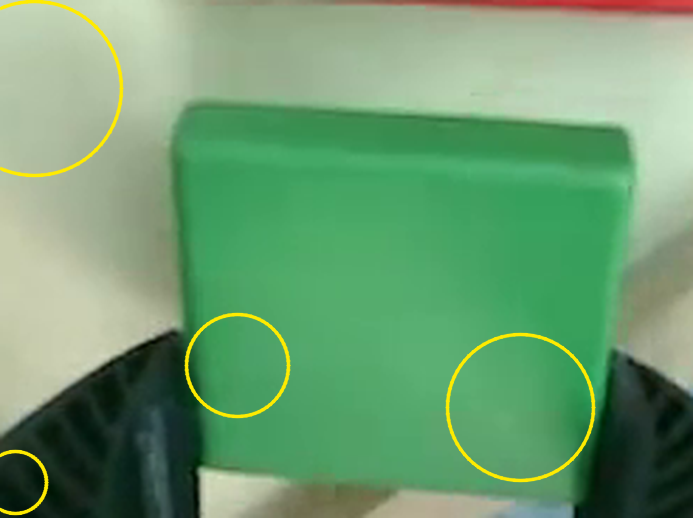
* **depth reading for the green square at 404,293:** 104 millimeters
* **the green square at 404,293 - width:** 35 millimeters
